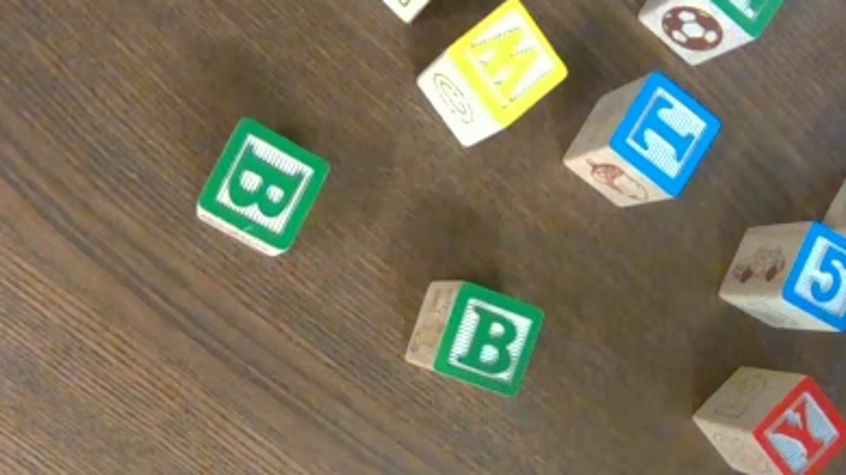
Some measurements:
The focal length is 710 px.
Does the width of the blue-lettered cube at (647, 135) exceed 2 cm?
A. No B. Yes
B

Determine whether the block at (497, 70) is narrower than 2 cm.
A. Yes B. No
B

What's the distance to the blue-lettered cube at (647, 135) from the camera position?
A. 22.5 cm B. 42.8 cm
A

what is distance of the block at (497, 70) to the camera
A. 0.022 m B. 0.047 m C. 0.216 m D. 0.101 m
C

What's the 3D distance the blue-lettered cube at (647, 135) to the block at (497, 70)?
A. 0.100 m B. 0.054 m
B

